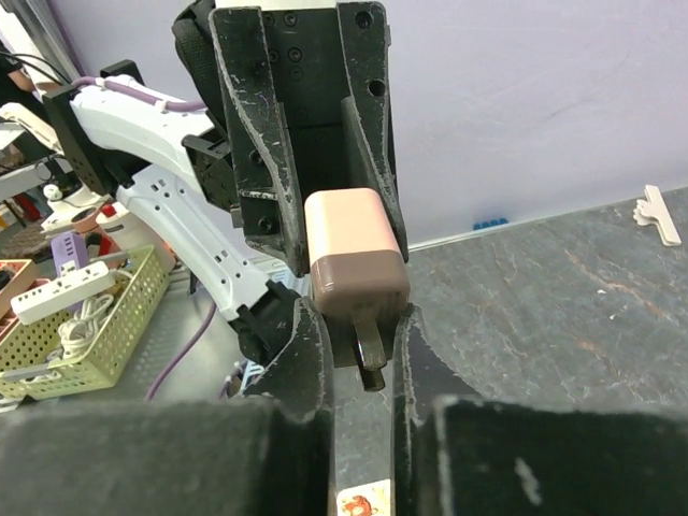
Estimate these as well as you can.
Can you tell how far the spot at (96, 397) is from the camera, in meters?
Answer:
About 0.757 meters.
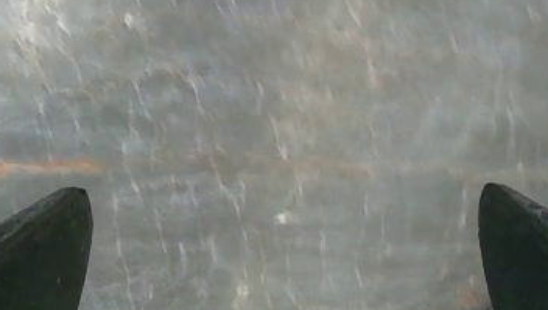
Can you tell how far the spot at (101, 279) is from the camera, in meters?
Answer:
About 0.302 meters.
